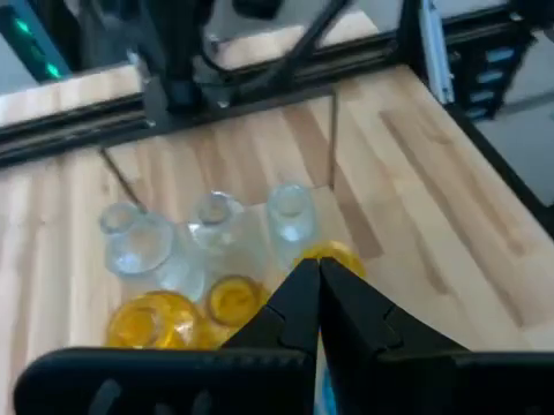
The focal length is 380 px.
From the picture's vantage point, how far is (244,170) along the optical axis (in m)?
0.507

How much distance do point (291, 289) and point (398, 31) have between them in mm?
608

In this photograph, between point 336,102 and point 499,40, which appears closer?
point 336,102

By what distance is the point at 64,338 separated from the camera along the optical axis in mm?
399

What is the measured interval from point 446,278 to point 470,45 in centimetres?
42.8

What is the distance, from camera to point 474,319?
0.367 metres

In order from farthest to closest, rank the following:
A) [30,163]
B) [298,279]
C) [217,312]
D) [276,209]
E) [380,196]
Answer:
[30,163]
[380,196]
[276,209]
[217,312]
[298,279]

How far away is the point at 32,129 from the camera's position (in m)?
0.570

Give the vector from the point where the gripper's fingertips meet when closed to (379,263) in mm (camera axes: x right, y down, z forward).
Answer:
(100, 42, 303)

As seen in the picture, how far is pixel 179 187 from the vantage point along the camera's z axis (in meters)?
0.500

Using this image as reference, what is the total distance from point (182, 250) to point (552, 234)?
1.317 ft

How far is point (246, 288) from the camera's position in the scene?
0.253 m

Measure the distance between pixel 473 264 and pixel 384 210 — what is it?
0.114 metres

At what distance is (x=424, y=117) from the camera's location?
1.747ft

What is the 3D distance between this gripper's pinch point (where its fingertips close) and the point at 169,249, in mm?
212

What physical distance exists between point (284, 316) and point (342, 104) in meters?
0.533

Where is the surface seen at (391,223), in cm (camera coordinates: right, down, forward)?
(13.6, 1.9, 43.9)

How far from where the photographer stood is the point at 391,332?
6.3cm

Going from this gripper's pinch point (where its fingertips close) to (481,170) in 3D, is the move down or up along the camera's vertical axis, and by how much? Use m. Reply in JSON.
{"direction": "up", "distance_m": 0.068}

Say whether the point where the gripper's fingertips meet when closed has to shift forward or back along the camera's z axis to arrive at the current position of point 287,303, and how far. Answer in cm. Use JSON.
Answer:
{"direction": "back", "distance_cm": 3.5}

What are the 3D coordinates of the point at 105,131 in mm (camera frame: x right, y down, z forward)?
(-252, -111, 557)

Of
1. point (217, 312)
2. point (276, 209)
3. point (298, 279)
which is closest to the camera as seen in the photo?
point (298, 279)

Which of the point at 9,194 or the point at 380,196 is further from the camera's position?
the point at 9,194

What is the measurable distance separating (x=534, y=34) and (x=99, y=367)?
0.802m

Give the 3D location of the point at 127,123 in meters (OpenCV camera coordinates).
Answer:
(-0.222, -0.124, 0.562)

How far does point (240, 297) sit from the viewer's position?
0.250 m
